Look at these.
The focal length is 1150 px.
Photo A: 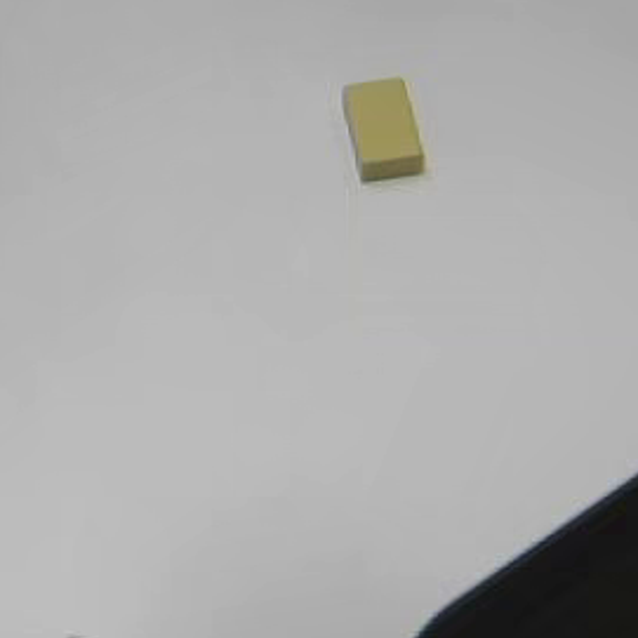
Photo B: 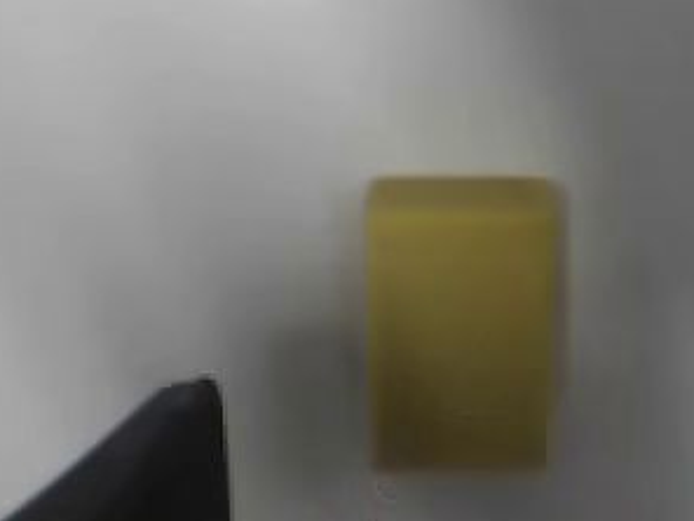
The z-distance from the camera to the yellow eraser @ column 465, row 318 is 129 millimeters.
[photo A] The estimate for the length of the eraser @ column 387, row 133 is 34 millimeters.
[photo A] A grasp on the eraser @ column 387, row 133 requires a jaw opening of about 23 millimeters.
